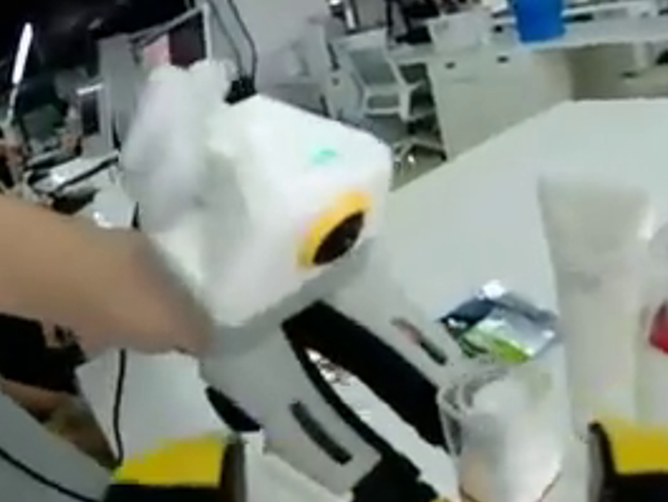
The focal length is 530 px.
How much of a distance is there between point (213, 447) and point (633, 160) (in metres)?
0.78

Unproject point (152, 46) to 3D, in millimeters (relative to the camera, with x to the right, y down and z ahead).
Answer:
(-338, -355, 864)

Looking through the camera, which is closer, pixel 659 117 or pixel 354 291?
pixel 354 291

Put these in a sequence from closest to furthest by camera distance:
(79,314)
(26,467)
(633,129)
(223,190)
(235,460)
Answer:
(235,460)
(223,190)
(79,314)
(26,467)
(633,129)

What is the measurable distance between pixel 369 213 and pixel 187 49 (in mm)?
684

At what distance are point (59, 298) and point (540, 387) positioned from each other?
7.12 inches

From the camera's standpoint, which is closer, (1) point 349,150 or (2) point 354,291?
(1) point 349,150

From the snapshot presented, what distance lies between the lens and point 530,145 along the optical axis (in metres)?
0.92

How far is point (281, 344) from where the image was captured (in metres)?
0.18

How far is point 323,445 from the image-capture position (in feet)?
0.55

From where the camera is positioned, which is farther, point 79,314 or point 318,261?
point 79,314

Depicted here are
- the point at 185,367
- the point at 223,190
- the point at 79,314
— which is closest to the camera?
the point at 223,190

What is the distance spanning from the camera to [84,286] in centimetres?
19.4

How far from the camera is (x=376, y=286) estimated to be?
8.15 inches

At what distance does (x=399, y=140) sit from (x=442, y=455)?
11.508 feet

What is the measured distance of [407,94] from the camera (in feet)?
11.16

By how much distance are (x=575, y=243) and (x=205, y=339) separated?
163 mm

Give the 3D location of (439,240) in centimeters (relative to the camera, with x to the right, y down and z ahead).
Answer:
(13.3, -1.2, 65.9)

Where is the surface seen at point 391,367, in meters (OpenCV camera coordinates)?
(0.021, 0.044, 0.196)

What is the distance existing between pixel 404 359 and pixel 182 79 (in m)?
0.13

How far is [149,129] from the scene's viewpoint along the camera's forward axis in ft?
0.46

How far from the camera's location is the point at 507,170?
0.82 metres

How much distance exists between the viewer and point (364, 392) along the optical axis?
0.43m
